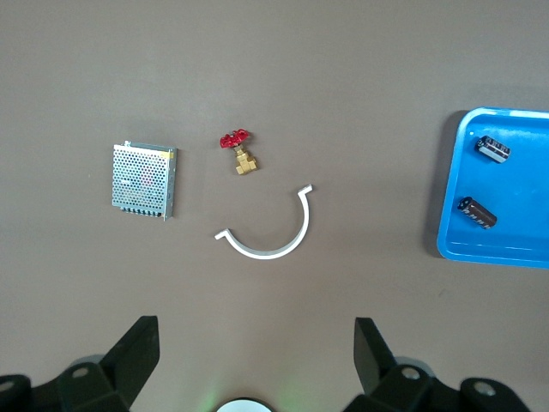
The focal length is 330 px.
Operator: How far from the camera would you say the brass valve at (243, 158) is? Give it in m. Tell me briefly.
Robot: The range from the camera to the brass valve at (243, 158) is 0.576 m.
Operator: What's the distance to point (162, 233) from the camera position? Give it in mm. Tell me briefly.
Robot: Point (162, 233) appears at a camera distance of 642 mm.
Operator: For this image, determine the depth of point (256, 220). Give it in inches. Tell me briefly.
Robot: Along the camera's viewing axis, point (256, 220) is 24.6 in out.
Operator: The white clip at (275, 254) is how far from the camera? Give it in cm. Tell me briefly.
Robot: The distance between the lens and the white clip at (275, 254) is 61.8 cm.
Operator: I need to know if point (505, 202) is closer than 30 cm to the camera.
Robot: no
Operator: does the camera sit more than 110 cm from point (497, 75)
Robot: no
